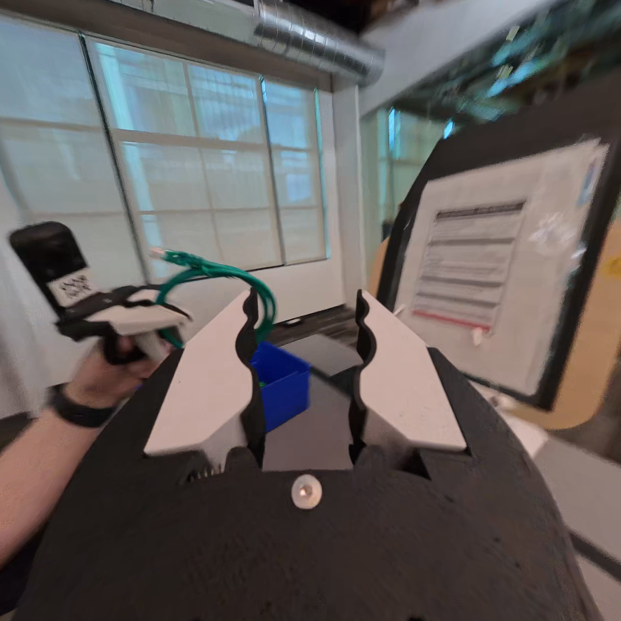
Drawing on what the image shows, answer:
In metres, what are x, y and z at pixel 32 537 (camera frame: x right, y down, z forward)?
(-0.351, 0.287, 0.329)

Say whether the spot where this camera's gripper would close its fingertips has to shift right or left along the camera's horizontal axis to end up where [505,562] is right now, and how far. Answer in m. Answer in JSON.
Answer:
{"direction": "right", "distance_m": 0.033}

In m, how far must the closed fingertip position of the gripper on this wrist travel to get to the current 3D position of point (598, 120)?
0.42

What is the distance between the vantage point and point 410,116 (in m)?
4.18

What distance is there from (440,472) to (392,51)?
3.82m

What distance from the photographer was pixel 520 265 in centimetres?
32.3

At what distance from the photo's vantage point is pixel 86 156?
7.231 ft

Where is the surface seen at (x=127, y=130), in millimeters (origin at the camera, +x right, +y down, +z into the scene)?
(-1630, -1598, 2318)

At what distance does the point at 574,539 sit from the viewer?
29.1cm

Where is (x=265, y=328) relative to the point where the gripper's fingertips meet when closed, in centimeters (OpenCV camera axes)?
(-4.7, 3.2, 12.6)

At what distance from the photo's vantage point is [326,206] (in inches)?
138.52

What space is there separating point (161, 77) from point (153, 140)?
1.841 ft

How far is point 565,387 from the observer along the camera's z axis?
0.28 m

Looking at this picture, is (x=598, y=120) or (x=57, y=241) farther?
(x=598, y=120)

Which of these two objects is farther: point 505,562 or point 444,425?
point 444,425

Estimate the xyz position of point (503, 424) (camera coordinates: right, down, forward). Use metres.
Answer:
(0.049, 0.029, 0.066)

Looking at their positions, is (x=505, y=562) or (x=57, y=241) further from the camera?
(x=57, y=241)

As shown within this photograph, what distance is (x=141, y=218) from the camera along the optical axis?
8.130 feet

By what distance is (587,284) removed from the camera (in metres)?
0.28

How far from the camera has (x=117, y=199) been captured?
2.36m

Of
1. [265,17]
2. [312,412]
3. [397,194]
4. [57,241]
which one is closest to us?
[57,241]

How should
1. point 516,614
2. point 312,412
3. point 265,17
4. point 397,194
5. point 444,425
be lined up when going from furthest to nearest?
point 397,194 → point 265,17 → point 312,412 → point 444,425 → point 516,614

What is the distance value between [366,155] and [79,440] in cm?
389.9

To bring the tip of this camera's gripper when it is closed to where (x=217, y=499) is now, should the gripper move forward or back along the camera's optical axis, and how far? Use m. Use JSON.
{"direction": "back", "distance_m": 0.104}

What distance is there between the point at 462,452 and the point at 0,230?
121.86 inches

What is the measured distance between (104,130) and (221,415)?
3.20 meters

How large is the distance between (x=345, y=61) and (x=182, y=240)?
2388 mm
